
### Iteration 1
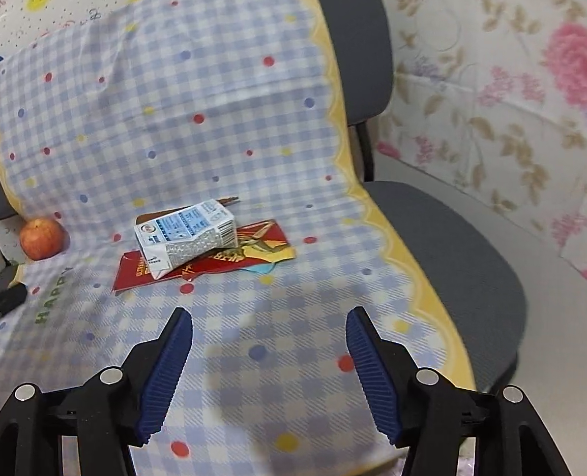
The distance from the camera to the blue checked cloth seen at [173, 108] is 15.3 inches.
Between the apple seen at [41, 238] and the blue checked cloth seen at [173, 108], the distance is 11.7 inches.

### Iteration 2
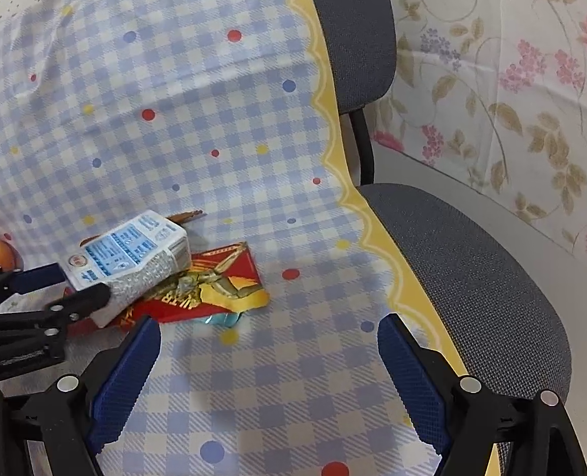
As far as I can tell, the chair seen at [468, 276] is 8.9 inches from the camera.
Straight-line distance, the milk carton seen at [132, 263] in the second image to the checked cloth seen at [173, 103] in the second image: 7.2 inches.
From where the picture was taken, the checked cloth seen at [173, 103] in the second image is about 11.8 inches away.
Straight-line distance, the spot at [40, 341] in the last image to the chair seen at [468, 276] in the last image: 11.7 inches.
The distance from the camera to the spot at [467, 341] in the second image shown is 7.3 inches.
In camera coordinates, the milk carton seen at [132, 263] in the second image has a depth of 8.9 inches.
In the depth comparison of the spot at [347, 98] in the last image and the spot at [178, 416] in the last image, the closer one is the spot at [178, 416] in the last image.
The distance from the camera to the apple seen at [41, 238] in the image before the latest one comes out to 15.0 inches.
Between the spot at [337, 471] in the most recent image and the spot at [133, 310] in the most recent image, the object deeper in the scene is the spot at [133, 310] in the most recent image.
